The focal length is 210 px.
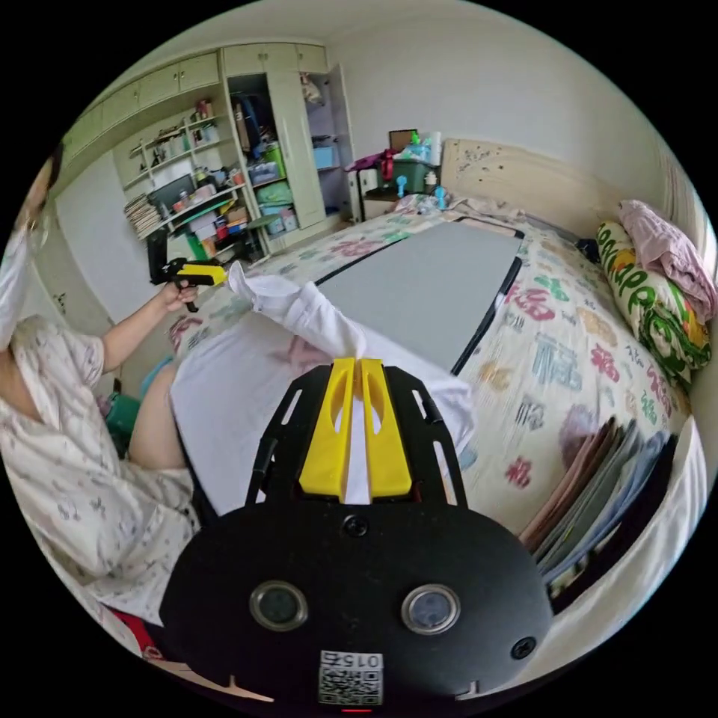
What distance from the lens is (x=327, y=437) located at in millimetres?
75

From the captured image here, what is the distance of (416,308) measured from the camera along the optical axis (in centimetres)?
54.9

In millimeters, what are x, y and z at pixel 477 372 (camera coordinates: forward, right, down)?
(412, 263, 16)

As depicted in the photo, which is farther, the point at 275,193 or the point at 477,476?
the point at 275,193

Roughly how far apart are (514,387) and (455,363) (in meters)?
0.143

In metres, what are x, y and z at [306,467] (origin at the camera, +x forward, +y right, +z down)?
(0.065, -0.016, 0.034)

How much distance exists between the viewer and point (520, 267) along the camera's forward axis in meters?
0.697

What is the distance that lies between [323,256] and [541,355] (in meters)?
0.914

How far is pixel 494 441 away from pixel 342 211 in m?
3.709

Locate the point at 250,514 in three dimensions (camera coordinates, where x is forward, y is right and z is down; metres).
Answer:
(0.045, -0.029, 0.041)

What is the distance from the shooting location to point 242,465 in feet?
1.098

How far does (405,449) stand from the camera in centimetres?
7.0

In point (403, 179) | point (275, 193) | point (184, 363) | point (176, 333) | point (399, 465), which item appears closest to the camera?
point (399, 465)

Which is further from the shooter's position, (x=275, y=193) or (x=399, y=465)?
(x=275, y=193)

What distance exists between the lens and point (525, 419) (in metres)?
0.329

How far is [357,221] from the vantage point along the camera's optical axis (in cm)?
228.0

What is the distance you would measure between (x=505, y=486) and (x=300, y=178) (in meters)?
3.305

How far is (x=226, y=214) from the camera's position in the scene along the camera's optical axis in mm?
1943

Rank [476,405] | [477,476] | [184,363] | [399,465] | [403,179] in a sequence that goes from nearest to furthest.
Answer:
1. [399,465]
2. [477,476]
3. [476,405]
4. [184,363]
5. [403,179]

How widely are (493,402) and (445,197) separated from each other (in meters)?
1.965

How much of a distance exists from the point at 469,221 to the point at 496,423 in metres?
1.490

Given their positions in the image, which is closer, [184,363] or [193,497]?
[193,497]

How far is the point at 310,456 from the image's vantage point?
0.224ft
